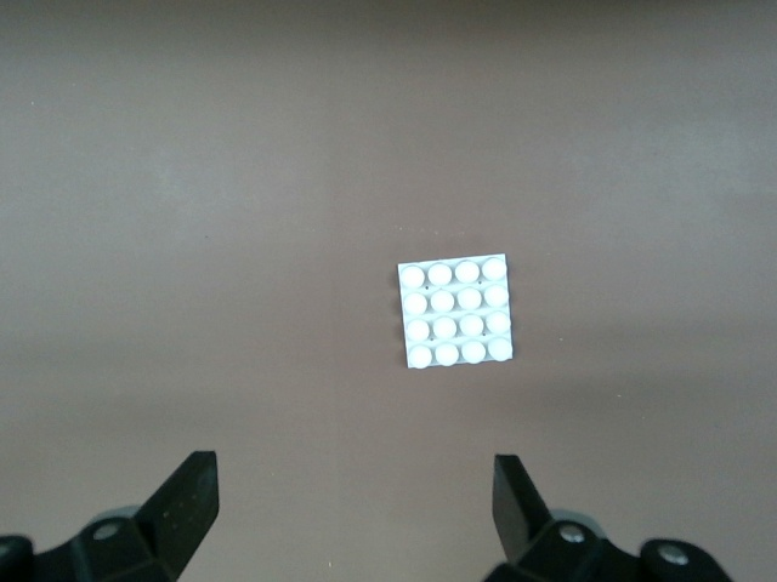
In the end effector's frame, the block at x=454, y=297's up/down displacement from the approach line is 8 mm up.
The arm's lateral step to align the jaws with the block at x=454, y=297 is 89 mm right.
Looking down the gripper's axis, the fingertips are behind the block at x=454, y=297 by 399 mm.
